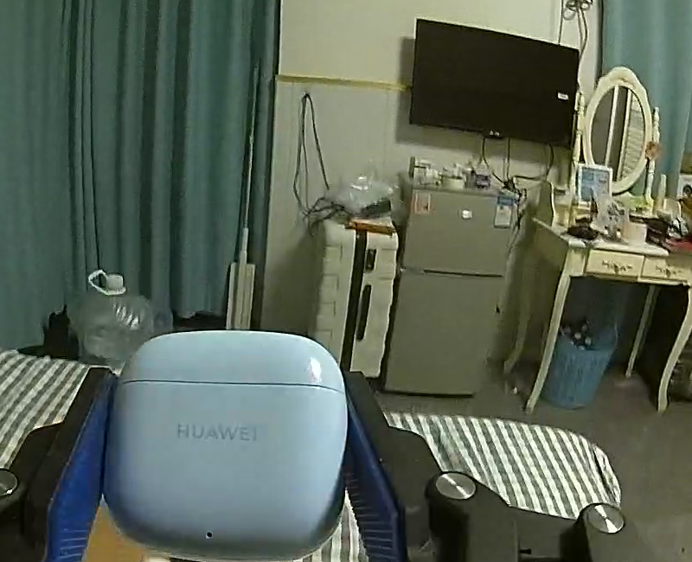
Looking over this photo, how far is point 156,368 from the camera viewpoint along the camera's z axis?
3.79 inches

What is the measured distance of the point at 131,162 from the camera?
216.0cm

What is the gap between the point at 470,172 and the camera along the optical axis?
195.1 cm

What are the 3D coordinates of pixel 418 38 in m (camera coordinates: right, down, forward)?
(0.319, -0.933, 1.936)

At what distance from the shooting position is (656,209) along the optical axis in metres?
2.025

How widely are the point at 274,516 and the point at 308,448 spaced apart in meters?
0.014

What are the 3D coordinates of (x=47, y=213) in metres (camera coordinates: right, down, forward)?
(-1.227, -0.274, 1.947)

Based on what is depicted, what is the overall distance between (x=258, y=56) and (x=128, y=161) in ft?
2.403

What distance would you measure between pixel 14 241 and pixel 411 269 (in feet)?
4.792

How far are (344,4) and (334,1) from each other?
1.77 inches

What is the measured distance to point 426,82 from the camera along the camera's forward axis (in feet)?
6.548

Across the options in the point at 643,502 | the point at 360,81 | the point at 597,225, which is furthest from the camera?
the point at 360,81

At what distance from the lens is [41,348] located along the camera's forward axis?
1.903 metres

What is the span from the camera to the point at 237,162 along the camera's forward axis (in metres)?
2.183

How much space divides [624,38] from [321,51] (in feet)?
4.451

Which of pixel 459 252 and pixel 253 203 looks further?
pixel 253 203

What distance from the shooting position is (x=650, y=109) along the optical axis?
1.988 meters

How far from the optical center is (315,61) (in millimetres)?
2039

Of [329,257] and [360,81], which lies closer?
[329,257]

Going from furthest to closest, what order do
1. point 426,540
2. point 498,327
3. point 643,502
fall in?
point 498,327 > point 643,502 > point 426,540

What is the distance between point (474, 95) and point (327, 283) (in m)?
0.958

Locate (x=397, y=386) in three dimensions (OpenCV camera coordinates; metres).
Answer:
(0.206, 0.403, 2.021)

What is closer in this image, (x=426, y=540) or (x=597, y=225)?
(x=426, y=540)
